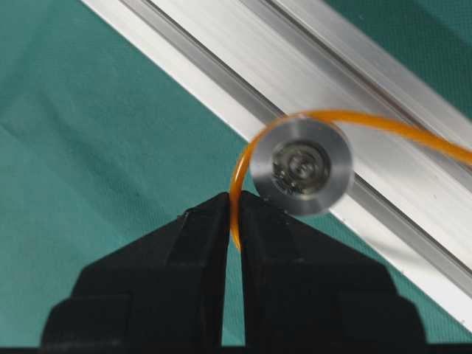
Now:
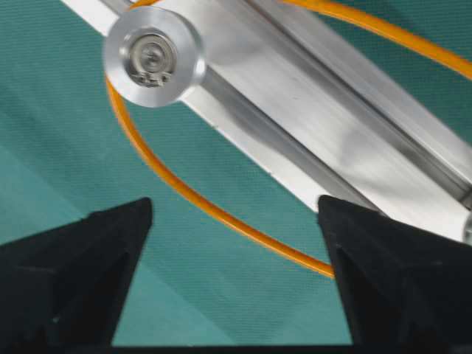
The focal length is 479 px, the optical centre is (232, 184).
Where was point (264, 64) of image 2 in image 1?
[400, 160]
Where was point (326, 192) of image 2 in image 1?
[462, 293]
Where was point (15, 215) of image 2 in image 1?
hidden
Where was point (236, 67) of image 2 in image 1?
[369, 162]
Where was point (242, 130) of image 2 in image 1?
[371, 225]
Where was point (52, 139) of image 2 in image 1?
[157, 215]
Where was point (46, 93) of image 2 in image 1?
[154, 170]
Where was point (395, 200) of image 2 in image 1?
out of view
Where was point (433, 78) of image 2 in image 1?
out of view
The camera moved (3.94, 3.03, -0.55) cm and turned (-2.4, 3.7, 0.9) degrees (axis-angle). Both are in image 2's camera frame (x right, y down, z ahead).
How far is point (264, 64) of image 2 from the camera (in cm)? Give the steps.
In image 1: (400, 160)
Lens distortion: small
Corrected for the turn = (400, 160) rotated by (2.4, -3.7, -0.9) degrees = (366, 138)
Parallax in x = 366 − 264 = 102 px
Pixels from centre = 366 − 232 = 134 px
Depth = (focal length × move right − pixels from centre × move ahead) ÷ parallax = (479 × 3.94 − 134 × (-0.55)) ÷ 102 = (1887.26 − (-73.7)) ÷ 102 = 1960.96 ÷ 102 = 19.2 cm
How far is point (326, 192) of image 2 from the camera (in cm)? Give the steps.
In image 1: (462, 293)
Lens distortion: small
Corrected for the turn = (462, 293) rotated by (2.4, -3.7, -0.9) degrees = (425, 266)
Parallax in x = 425 − 326 = 99 px
Pixels from centre = 425 − 232 = 193 px
Depth = (focal length × move right − pixels from centre × move ahead) ÷ parallax = (479 × 3.94 − 193 × (-0.55)) ÷ 99 = (1887.26 − (-106.15)) ÷ 99 = 1993.41 ÷ 99 = 20.1 cm
